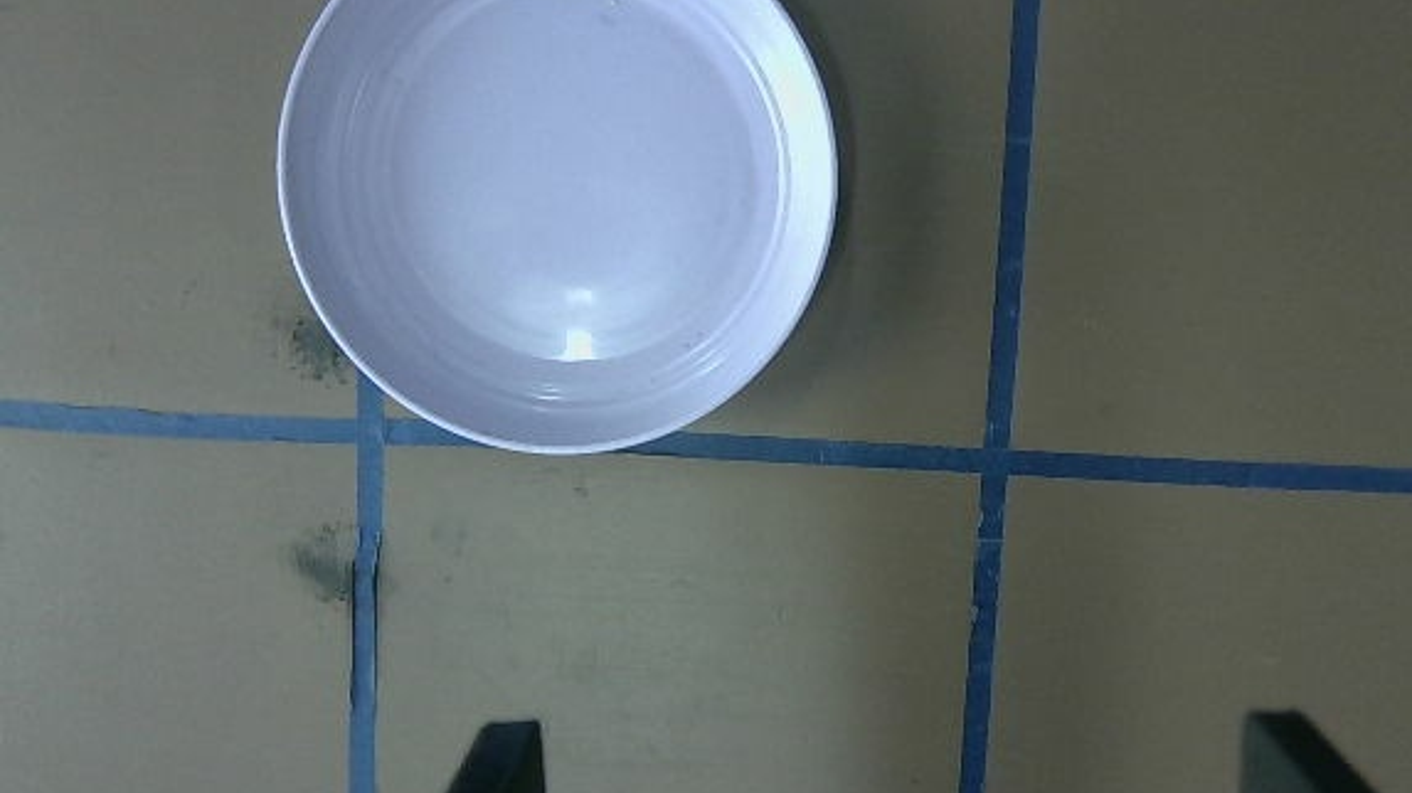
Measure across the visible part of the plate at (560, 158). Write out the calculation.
True size ≈ 19.8 cm
Opposite edges: (279, 171), (834, 171)
Apparent size = 834 − 279 = 555 px
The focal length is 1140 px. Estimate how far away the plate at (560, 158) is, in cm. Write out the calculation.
Depth = focal length × true size ÷ apparent size = 1140 × 19.8 ÷ 555 = 40.7 cm
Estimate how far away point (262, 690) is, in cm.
44.7
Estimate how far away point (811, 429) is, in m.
0.436
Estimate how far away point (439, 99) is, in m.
0.422
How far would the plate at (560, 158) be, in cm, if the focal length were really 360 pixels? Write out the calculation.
Depth = focal length × true size ÷ apparent size = 360 × 19.8 ÷ 555 = 12.8 cm
